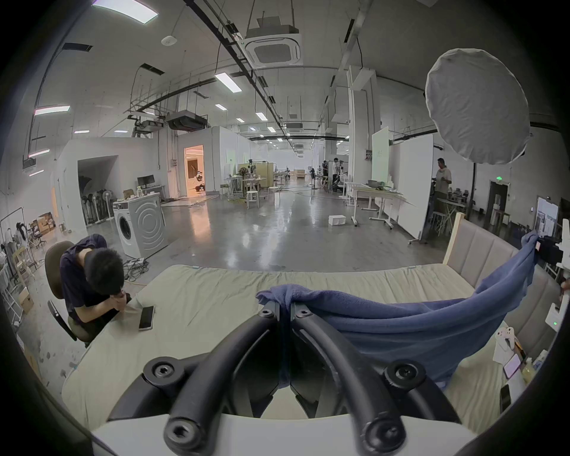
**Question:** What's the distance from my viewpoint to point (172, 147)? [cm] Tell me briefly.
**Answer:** Relative to the camera, point (172, 147) sits at a depth of 564 centimeters.

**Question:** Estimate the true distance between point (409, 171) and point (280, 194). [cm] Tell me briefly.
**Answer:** The distance from point (409, 171) to point (280, 194) is 443 centimeters.

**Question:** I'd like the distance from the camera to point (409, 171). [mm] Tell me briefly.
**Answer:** The camera sees point (409, 171) at a depth of 2492 millimeters.

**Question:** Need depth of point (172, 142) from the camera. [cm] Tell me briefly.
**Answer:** Point (172, 142) sits 554 centimeters from the camera.

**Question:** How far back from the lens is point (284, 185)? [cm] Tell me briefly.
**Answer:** The camera is separated from point (284, 185) by 663 centimeters.

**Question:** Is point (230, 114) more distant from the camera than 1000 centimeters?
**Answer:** No

